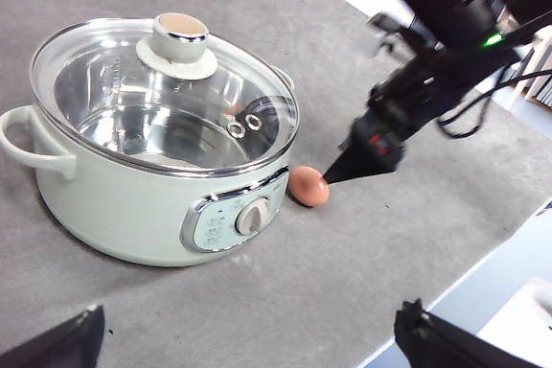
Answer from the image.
Question: If one arm comes in from the left edge of the photo and another from the right, which arm is nearer to the pot at (163, 126), right or left?
Answer: Left.

Question: If a hook dragged the pot at (163, 126) horizontally until it reached the nearer side edge of the picture, would it move left or right?
Answer: Left.

Question: Would the test x < width / 2 evaluate to true for the lid?
Answer: Yes.

